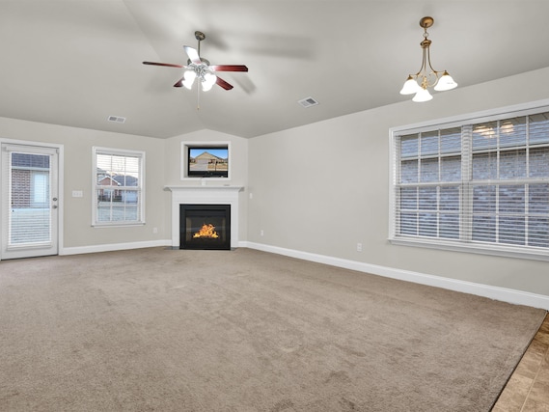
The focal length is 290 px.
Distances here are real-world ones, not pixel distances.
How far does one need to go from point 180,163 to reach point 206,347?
17.9 ft

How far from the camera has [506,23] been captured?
103 inches

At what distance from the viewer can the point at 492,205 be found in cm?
337

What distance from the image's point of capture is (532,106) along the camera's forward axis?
303 cm

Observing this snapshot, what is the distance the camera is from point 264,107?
5.26 meters

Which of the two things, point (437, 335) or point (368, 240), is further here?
point (368, 240)

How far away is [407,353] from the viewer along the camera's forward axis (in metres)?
2.13

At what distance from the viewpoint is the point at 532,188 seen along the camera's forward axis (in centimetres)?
308

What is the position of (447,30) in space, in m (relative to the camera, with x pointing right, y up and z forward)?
(1.73, 1.76, 2.82)

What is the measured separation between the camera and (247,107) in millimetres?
5419

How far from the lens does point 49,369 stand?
78.9 inches

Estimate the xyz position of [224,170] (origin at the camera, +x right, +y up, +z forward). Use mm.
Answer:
(-1188, 857, 6988)

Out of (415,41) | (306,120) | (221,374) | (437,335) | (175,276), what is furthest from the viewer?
(306,120)

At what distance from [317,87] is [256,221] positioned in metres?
3.41

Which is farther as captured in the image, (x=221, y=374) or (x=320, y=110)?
(x=320, y=110)

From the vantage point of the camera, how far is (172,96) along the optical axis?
5544 millimetres

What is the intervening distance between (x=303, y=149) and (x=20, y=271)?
5.07 m

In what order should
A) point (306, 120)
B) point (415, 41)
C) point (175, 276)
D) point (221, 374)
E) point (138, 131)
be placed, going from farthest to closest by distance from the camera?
point (138, 131)
point (306, 120)
point (175, 276)
point (415, 41)
point (221, 374)

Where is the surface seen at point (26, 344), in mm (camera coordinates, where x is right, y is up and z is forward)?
(-1929, -1083, 2351)

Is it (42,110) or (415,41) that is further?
(42,110)

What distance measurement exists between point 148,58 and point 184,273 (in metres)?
3.38

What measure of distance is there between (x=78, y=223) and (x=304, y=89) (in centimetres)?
526

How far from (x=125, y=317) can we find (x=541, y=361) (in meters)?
3.45
